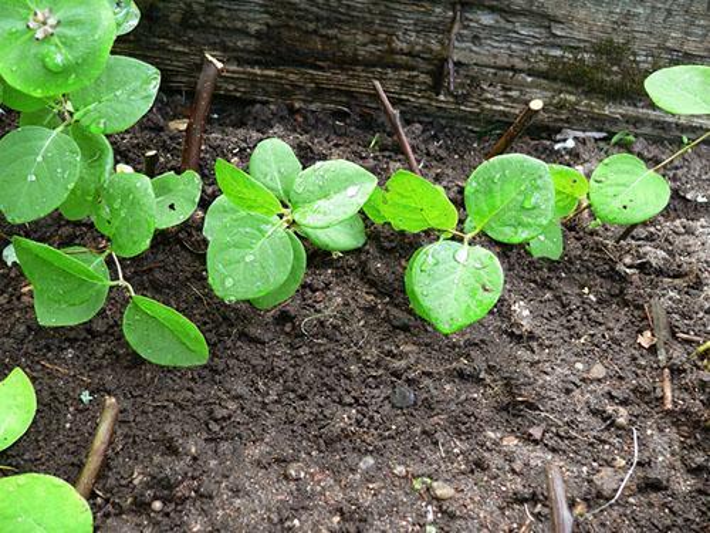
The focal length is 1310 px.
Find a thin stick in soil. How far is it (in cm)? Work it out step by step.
Position in the image: (200, 112)
Edge pixels: (186, 169), (212, 57)
Size in the image = √((212 - 186)² + (169 - 57)²) = 115 px
True size ≈ 7.2 cm
Depth = focal length · true size / size in the image = 1310 · 7.2 / 115 = 82.0 cm
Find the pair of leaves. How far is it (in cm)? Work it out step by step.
Position in the image: (88, 294)
Edge pixels: (13, 245), (206, 358)
Size in the image = √((206 - 13)² + (358 - 245)²) = 224 px
True size ≈ 12.3 cm
Depth = focal length · true size / size in the image = 1310 · 12.3 / 224 = 71.9 cm
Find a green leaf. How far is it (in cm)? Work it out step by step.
Position in the image: (453, 284)
Edge pixels: (406, 289), (501, 280)
Size in the image = √((501 - 406)² + (289 - 280)²) = 95 px
True size ≈ 5.2 cm
Depth = focal length · true size / size in the image = 1310 · 5.2 / 95 = 71.7 cm
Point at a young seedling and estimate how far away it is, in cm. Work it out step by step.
Position in the image: (280, 221)
Edge pixels: (209, 277), (354, 164)
Size in the image = √((354 - 209)² + (277 - 164)²) = 184 px
True size ≈ 10.1 cm
Depth = focal length · true size / size in the image = 1310 · 10.1 / 184 = 71.9 cm
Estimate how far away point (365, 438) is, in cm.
74.1
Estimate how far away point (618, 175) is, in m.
0.799
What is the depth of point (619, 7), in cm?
87.9
